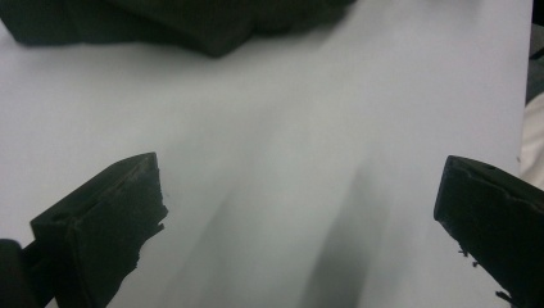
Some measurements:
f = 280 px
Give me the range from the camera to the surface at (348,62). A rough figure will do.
That's 7 in.
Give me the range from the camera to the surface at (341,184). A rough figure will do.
That's 5 in.
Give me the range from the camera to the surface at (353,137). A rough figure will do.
That's 6 in.
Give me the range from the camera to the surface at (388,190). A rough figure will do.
That's 5 in.
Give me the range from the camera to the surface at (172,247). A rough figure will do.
That's 5 in.
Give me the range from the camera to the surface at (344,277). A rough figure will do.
That's 5 in.
